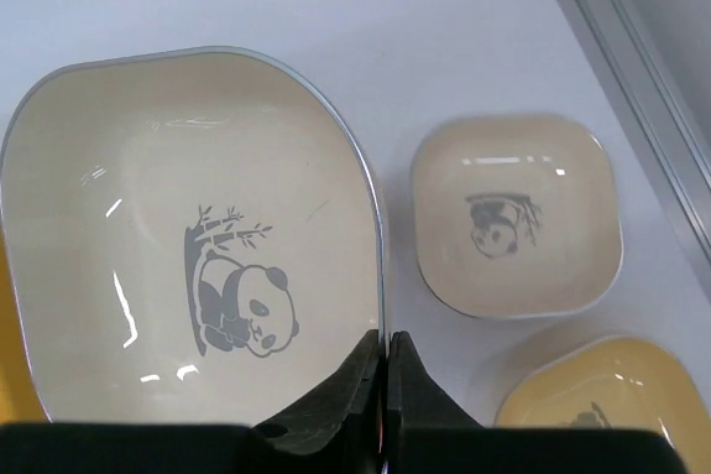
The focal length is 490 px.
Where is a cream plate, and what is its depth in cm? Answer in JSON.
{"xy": [193, 222], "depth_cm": 17.5}
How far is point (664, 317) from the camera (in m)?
0.36
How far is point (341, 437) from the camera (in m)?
0.07
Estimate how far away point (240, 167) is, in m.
0.17
